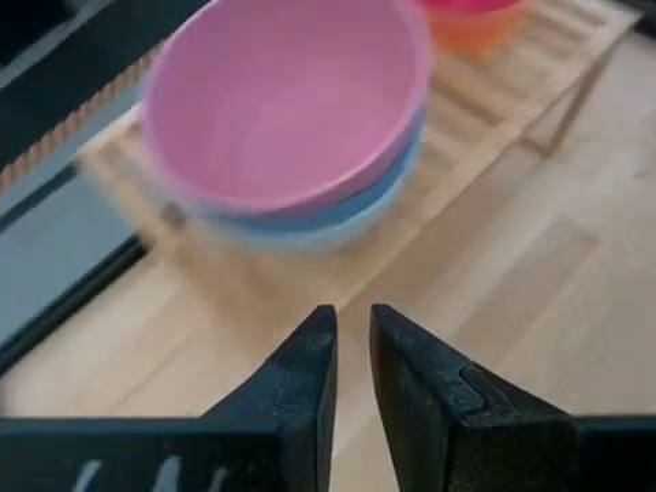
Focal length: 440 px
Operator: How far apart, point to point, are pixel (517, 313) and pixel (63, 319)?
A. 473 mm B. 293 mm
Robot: A
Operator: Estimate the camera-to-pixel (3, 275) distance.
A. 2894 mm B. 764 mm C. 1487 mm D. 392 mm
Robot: C
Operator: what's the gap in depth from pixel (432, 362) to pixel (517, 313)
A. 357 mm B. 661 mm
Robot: A
